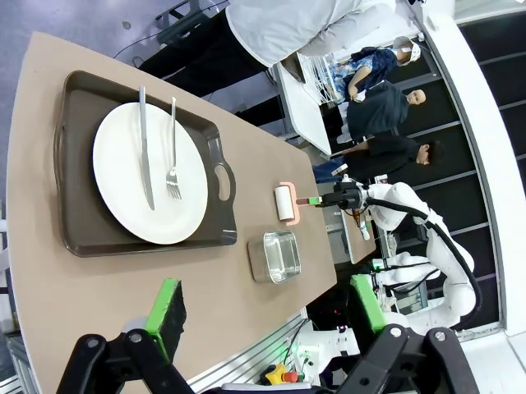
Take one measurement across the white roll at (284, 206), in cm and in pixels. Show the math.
Actual size ≈ 9.8 cm
Edges: (281, 186), (286, 219)
Size in pixels = √((286 − 281)² + (219 − 186)²) = 33 px
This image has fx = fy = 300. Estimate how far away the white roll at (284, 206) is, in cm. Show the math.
Distance from the camera = focal length × actual size ÷ size in pixels = 300 × 9.8 ÷ 33 = 89.1 cm
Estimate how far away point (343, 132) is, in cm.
315.6
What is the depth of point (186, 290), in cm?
50.8
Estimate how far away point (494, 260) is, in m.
3.306
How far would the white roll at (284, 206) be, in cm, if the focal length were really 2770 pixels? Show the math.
Distance from the camera = focal length × actual size ÷ size in pixels = 2770 × 9.8 ÷ 33 = 822.6 cm
